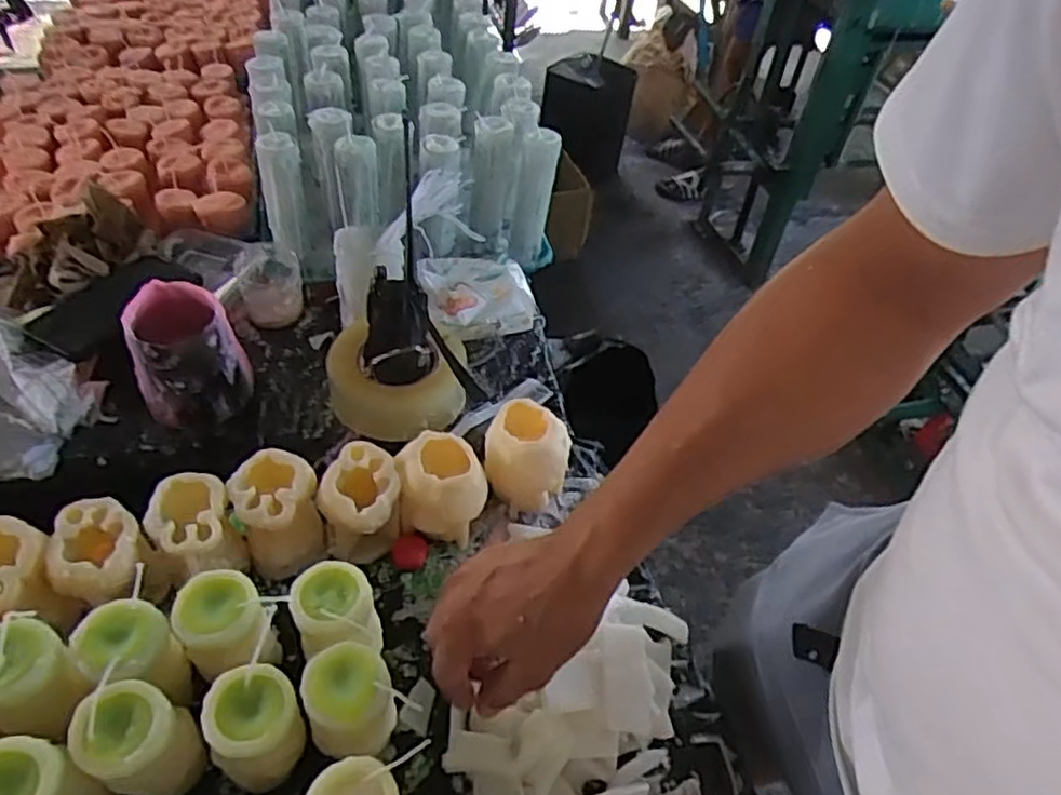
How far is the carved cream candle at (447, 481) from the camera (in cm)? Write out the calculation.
Endpoints: (442, 432), (442, 540)
Real span ≈ 9.2 cm
Span in the image = 540 - 432 = 108 px
Focal length ≈ 730 px
Depth = focal length × real span / span in the image = 730 × 9.2 / 108 = 62.2 cm
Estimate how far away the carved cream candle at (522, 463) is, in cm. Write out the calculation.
Endpoints: (527, 399), (527, 512)
Real span ≈ 10.2 cm
Span in the image = 512 - 399 = 113 px
Depth = focal length × real span / span in the image = 730 × 10.2 / 113 = 65.9 cm
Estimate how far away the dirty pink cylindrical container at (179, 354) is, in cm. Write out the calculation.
Endpoints: (186, 281), (186, 426)
Real span ≈ 13.5 cm
Span in the image = 426 - 281 = 145 px
Depth = focal length × real span / span in the image = 730 × 13.5 / 145 = 68.0 cm
